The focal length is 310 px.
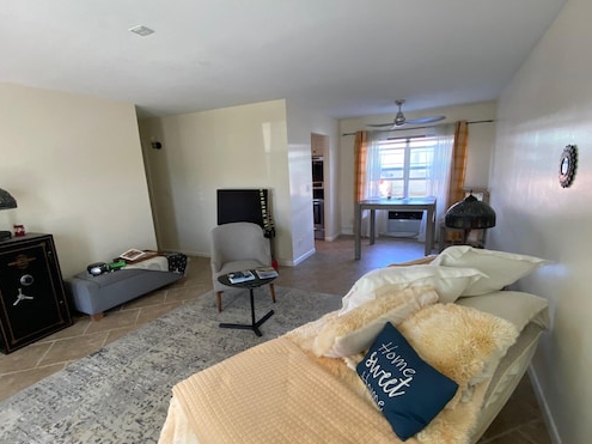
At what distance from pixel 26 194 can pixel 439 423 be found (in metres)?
3.93

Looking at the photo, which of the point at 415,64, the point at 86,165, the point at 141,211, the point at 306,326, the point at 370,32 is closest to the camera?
the point at 306,326

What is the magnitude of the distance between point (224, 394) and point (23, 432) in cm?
153

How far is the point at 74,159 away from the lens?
355cm

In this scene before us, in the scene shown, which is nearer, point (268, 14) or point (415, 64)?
point (268, 14)

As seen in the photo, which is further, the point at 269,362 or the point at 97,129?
the point at 97,129

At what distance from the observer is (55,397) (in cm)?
207

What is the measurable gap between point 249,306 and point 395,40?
2.71m

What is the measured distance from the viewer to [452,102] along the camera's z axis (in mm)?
4874

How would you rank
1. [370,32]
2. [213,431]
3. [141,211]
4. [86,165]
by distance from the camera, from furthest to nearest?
[141,211] → [86,165] → [370,32] → [213,431]

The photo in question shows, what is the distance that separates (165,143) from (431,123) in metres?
4.46

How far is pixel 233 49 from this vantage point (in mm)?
2468

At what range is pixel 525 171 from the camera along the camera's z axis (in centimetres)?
272

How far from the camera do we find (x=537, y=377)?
1971 mm

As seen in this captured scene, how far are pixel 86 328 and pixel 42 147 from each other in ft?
6.16

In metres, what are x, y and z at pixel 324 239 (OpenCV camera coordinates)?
(0.57, 0.38, 6.13)

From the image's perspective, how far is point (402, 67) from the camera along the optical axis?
301 cm

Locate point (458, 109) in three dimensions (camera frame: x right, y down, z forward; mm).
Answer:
(2698, -1832, 5299)

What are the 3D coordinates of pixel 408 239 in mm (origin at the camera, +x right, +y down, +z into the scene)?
(2121, 363, 5872)

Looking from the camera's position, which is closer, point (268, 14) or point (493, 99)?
point (268, 14)

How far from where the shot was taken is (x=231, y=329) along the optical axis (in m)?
2.87

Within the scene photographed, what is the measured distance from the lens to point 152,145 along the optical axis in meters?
5.37

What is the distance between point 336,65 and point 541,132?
5.57 ft
